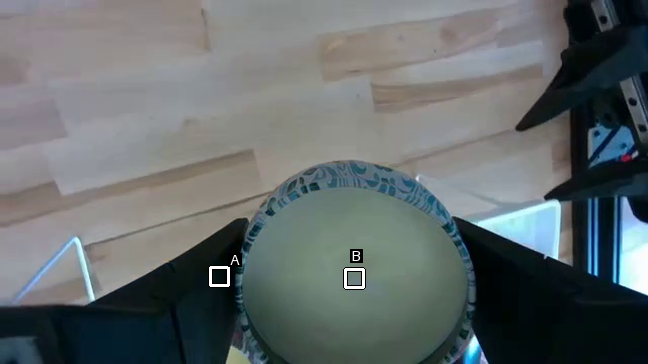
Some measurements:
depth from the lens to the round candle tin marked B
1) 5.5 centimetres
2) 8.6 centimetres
2

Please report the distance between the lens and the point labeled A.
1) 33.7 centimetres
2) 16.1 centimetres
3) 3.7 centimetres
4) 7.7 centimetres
4

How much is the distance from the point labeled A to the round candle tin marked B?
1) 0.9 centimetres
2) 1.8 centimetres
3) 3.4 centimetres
3

